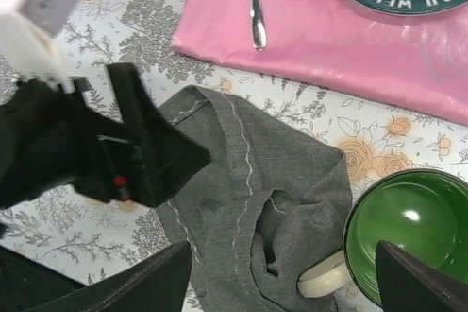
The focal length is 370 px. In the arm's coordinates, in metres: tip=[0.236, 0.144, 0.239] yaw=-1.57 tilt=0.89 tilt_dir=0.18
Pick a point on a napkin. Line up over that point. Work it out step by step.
Napkin: pixel (281, 202)
Where the gripper would land: (330, 223)
Error right in the image ~ -0.050 m
Error up in the image ~ 0.018 m
Image right, in the arm's axes = (cos(yaw), sin(yaw)) = (cos(-1.57), sin(-1.57)) = (0.001, -1.000)
Image up, in the arm's axes = (-sin(yaw), cos(yaw)) = (1.000, 0.001)
Move = error right * image right + error up * image up = -0.050 * (0.001, -1.000) + 0.018 * (1.000, 0.001) = (0.018, 0.050) m
Target = tip + move = (0.236, 0.144) + (0.018, 0.050) = (0.254, 0.194) m
Length of the move = sqrt(0.018**2 + 0.050**2) = 0.053 m
Lined up to begin with (within 0.02 m)? 0.053 >= 0.02, so no
